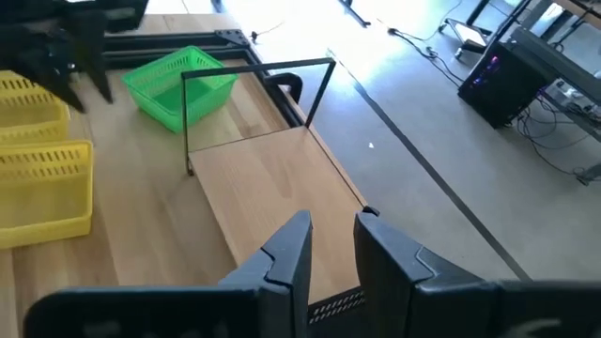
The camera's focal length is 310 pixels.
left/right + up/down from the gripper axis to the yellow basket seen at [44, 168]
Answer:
Left 34.1 cm; down 7.6 cm.
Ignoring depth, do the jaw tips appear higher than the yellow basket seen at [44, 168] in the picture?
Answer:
No.
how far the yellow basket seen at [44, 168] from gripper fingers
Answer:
43.5 cm.
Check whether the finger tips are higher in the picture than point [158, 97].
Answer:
No.
